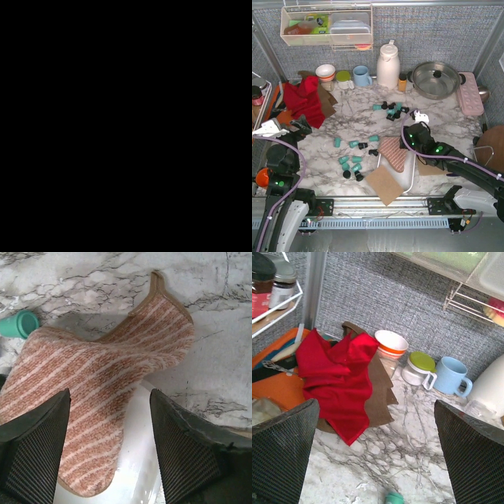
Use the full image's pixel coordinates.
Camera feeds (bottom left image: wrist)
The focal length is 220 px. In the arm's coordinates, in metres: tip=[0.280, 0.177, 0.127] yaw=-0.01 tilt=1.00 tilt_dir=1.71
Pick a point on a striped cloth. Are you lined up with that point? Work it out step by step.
Striped cloth: pixel (101, 368)
Spot straight below the gripper: (118, 395)
Gap right in the picture: about -0.014 m
Gap up in the picture: about 0.024 m
Picture right, in the arm's axes = (cos(yaw), sin(yaw)) = (cos(-0.01), sin(-0.01)) = (1.000, -0.010)
Picture up, in the arm's axes = (-sin(yaw), cos(yaw)) = (0.010, 1.000)
Move = gap right * picture right + gap up * picture up = -0.014 * (1.000, -0.010) + 0.024 * (0.010, 1.000) = (-0.014, 0.024) m
Target = tip + move = (0.280, 0.177) + (-0.014, 0.024) = (0.266, 0.201) m
Length of the move = sqrt((-0.014)^2 + 0.024^2) = 0.028 m
Lined up (within 0.02 m)? 0.028 >= 0.02, so no
